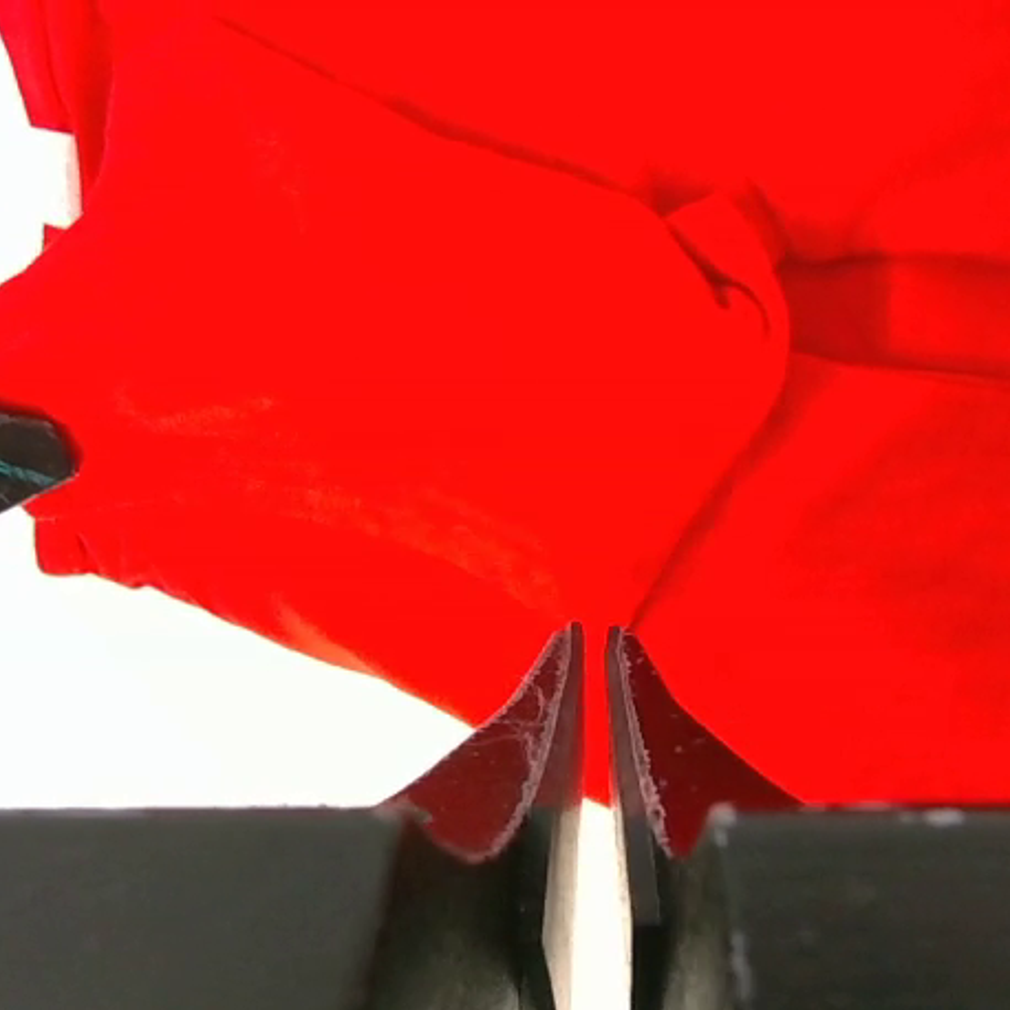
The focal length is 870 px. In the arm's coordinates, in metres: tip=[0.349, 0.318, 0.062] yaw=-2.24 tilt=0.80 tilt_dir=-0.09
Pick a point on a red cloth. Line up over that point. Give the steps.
Red cloth: pixel (845, 347)
Going straight down, the gripper lands at: (687, 593)
Gap right in the picture ≈ 0.030 m
Gap up in the picture ≈ 0.051 m
Picture right, in the arm's axes = (cos(yaw), sin(yaw)) = (cos(-2.24), sin(-2.24)) = (-0.620, -0.784)
Picture up, in the arm's axes = (-sin(yaw), cos(yaw)) = (0.784, -0.620)
Move = gap right × picture right + gap up × picture up = 0.030 × (-0.620, -0.784) + 0.051 × (0.784, -0.620) = (0.021, -0.055) m
New position = tip + move = (0.349, 0.318) + (0.021, -0.055) = (0.370, 0.263) m
Distance to move = √(0.021² + (-0.055)²) = 0.059 m
Lined up to begin with (within 0.02 m)? 0.059 ≥ 0.02, so no
